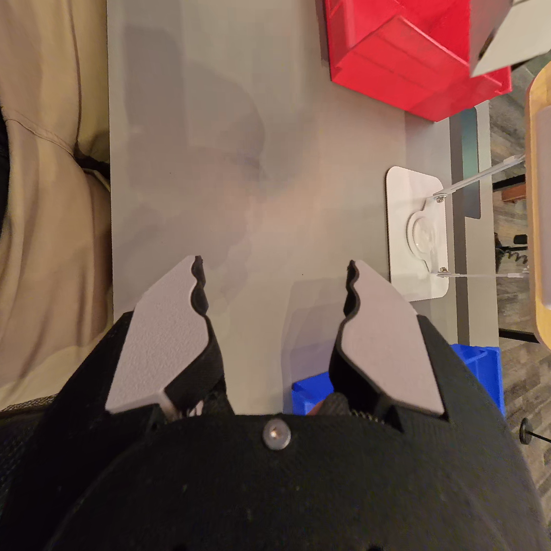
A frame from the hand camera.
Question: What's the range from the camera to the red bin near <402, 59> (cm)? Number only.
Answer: 28.9

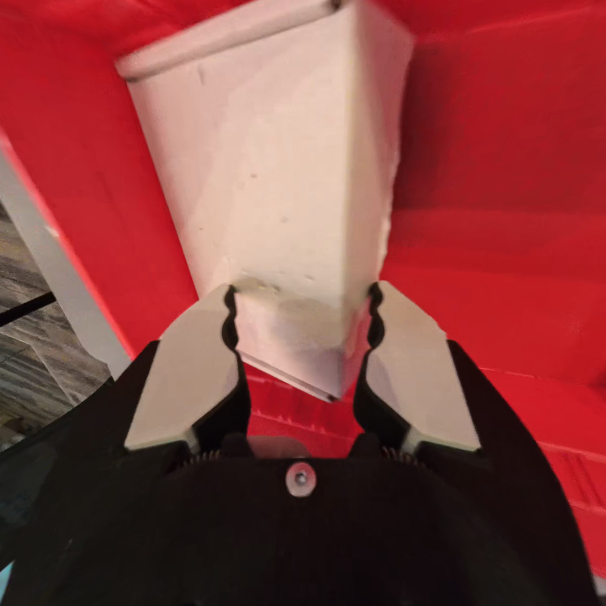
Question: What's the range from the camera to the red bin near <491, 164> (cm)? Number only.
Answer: 12.5

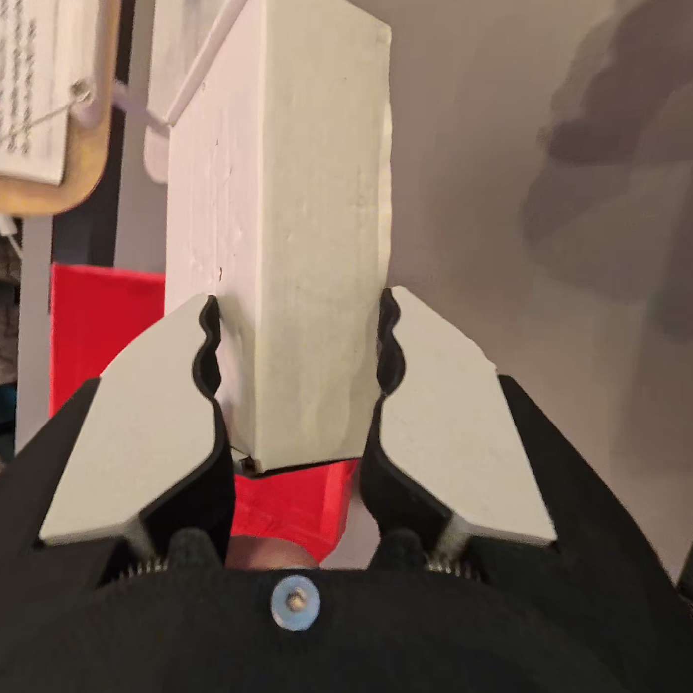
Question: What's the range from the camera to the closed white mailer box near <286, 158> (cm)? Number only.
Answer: 11.4

